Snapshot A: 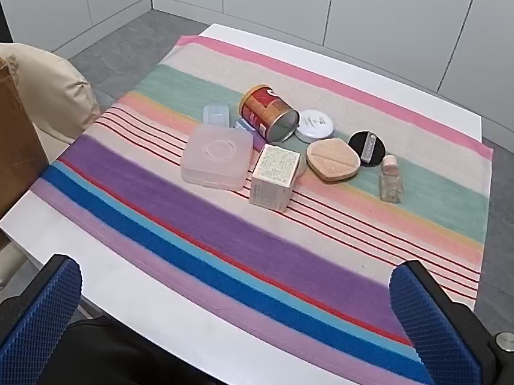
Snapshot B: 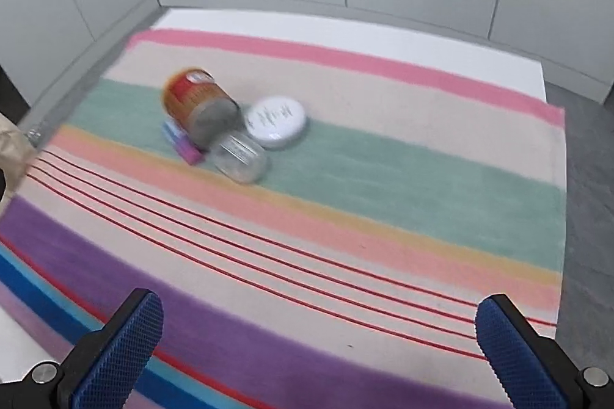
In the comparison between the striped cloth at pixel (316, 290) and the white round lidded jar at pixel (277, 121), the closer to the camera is the striped cloth.
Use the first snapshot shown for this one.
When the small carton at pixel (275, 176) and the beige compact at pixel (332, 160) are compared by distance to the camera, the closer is the small carton.
